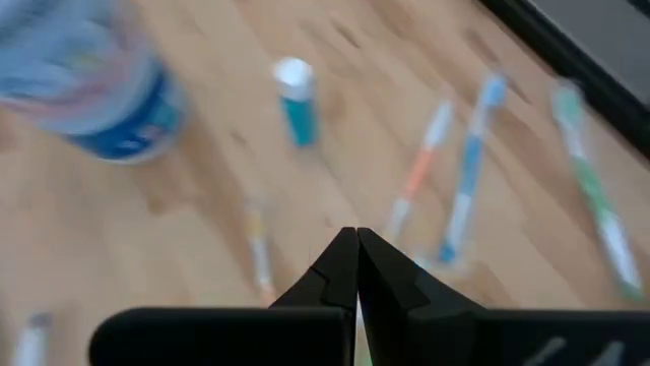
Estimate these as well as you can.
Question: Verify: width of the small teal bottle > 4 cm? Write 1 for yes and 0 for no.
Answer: 0

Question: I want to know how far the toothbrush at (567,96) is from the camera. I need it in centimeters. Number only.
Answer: 31.8

